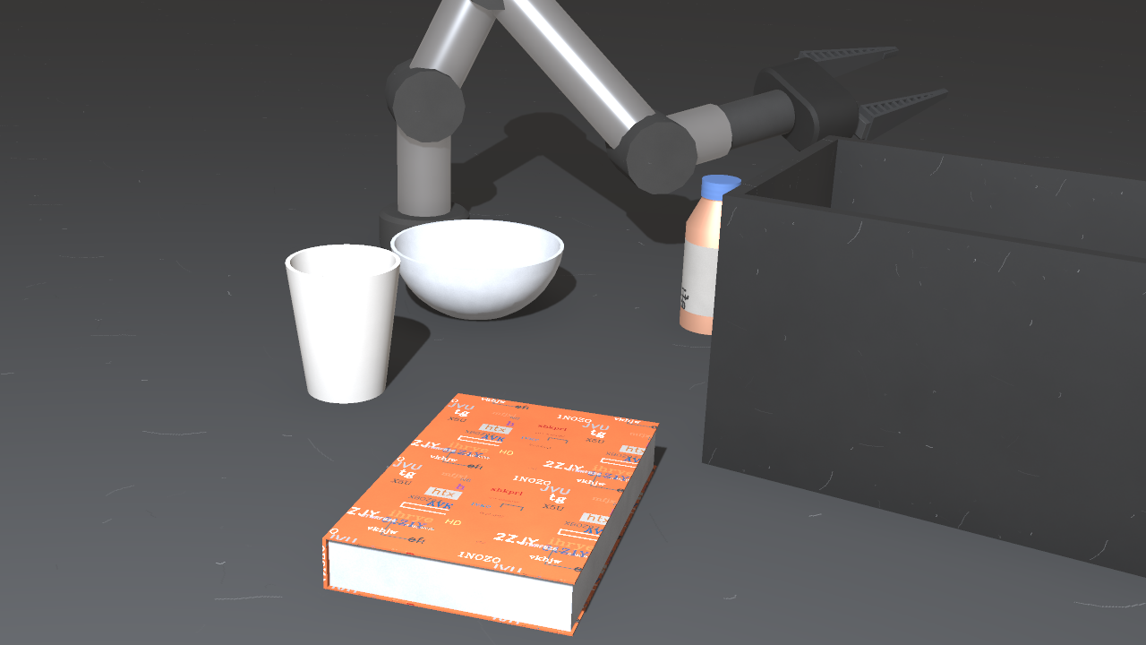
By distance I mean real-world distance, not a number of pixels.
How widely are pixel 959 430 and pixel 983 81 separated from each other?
64.21 inches

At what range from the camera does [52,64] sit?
2.023 meters

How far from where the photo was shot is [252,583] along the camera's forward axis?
0.654 metres

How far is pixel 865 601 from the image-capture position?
65.9 centimetres

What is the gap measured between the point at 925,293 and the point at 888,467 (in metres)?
0.107

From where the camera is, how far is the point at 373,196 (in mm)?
1359

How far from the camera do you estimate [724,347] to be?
0.769m

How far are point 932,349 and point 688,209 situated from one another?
2.184ft

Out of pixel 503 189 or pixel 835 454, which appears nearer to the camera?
pixel 835 454

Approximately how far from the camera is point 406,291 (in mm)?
1080

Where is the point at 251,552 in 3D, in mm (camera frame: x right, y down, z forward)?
(-169, 121, 682)

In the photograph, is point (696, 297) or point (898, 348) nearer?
point (898, 348)

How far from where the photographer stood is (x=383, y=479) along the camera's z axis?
0.701 m

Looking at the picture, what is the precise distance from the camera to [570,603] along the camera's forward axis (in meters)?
0.617

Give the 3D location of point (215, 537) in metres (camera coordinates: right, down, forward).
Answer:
(-0.192, 0.115, 0.695)

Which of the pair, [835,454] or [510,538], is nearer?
[510,538]

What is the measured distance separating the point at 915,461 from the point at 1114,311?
13.9 centimetres
